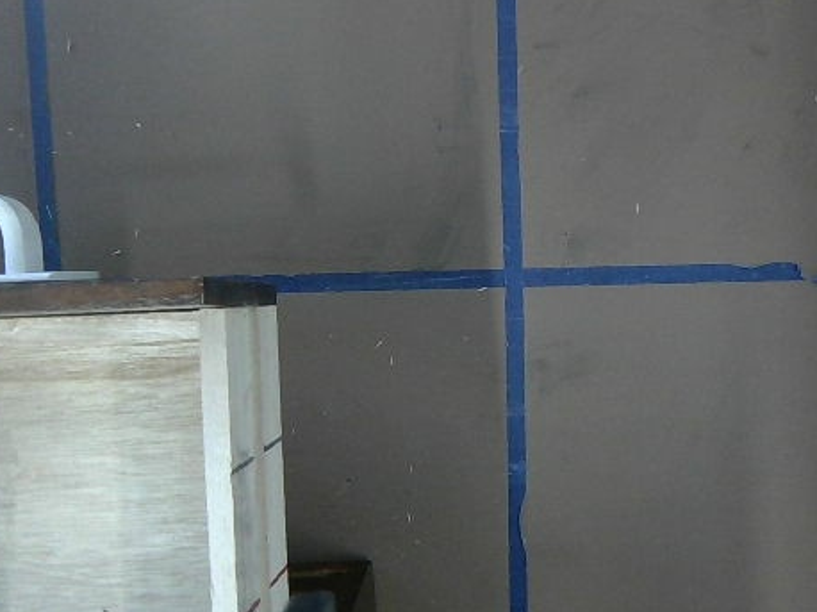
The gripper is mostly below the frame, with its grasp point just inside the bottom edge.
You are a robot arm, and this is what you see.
**Question:** How far is the handle at (8,213) from the fingertips, broken down into sideways, up-down and forward-back? A rough figure will do.
**Answer:** left: 19 centimeters, up: 8 centimeters and forward: 14 centimeters

